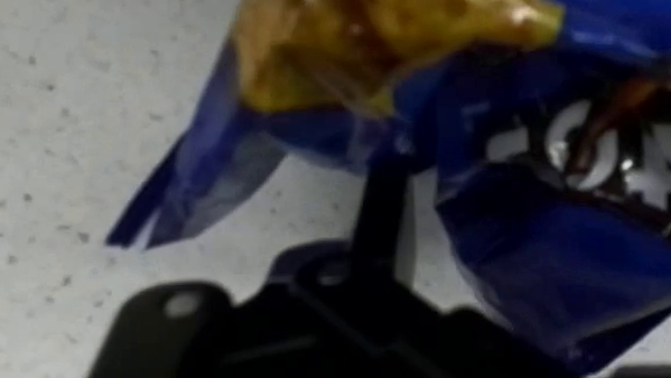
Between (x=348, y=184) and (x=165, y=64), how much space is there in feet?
0.16

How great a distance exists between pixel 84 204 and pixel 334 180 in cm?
6.1

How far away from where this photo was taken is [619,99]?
0.380ft

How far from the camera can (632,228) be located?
0.12m

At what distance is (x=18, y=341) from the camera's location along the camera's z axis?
0.24 m

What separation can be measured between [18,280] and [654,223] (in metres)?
0.17

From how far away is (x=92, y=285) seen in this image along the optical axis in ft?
0.76

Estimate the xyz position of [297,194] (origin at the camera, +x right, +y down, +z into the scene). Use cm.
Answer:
(-0.9, 0.1, 20.7)

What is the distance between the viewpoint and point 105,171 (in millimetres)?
213

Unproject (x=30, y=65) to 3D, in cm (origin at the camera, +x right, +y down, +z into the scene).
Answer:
(-6.7, -2.8, 20.2)

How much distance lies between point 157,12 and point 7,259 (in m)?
0.08

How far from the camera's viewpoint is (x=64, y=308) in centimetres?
23.6

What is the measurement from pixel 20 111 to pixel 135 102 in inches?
1.06

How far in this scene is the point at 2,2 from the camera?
19.5 cm

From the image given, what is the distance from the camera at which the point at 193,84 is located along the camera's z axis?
0.20 m

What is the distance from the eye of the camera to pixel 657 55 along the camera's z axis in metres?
0.11

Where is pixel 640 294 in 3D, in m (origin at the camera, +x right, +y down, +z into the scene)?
(0.048, 0.017, 0.130)

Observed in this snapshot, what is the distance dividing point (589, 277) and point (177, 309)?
0.06 meters
